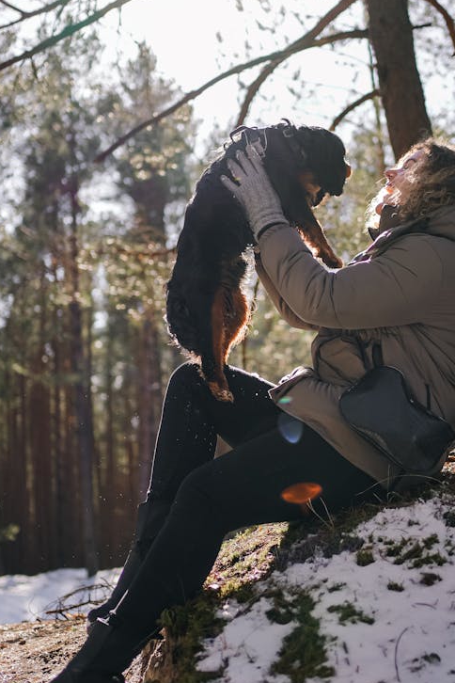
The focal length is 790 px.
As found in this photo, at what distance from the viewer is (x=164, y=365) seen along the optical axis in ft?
79.4

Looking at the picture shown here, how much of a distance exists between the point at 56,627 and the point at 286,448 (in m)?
2.40

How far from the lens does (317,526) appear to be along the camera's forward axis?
8.67ft

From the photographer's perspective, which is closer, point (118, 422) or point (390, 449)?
point (390, 449)

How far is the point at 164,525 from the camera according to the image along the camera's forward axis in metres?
2.33

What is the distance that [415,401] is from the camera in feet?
7.81

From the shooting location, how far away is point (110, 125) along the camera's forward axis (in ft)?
49.7

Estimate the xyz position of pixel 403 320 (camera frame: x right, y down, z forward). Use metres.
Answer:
(0.54, -0.07, 2.41)

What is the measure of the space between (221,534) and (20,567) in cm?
1870

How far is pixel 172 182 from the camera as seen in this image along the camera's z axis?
16886mm

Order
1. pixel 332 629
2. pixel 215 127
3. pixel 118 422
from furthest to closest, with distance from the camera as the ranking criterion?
pixel 118 422 > pixel 215 127 > pixel 332 629

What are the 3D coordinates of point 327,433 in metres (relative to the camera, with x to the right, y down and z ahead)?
(0.30, 0.28, 2.41)

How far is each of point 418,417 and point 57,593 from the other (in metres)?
8.65

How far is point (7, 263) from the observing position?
55.5 ft

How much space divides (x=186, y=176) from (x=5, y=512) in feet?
28.8

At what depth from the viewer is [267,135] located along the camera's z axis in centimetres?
281

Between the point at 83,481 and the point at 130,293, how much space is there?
9.01m

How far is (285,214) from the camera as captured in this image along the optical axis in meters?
2.78

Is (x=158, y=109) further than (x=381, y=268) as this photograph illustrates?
Yes

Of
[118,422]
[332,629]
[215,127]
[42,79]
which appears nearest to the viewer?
[332,629]

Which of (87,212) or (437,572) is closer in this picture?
(437,572)

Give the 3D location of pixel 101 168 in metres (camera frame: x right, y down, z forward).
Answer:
(-2.73, -3.73, 17.02)

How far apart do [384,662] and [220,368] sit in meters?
1.17
